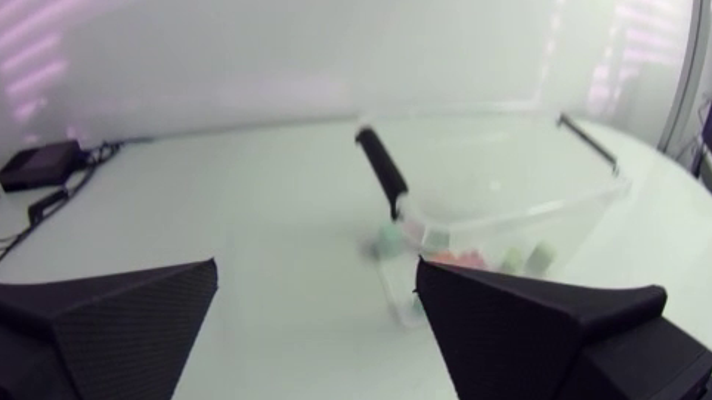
Let me know the depth of the spot at pixel <269, 140>.
Answer:
Looks like 65.7 centimeters.
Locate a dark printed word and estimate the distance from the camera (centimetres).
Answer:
I'd need a view that shows the dark printed word, and this one doesn't.
Straight-line distance, the container near <507, 198> to the spot at pixel <40, 49>?
Answer:
About 103.3 centimeters apart.
Okay, how far behind the spot at pixel <406, 316> does the spot at pixel <310, 92> sit?
Answer:
Something like 32.3 centimeters.
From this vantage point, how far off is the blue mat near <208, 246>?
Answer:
The camera can't see the blue mat from here.
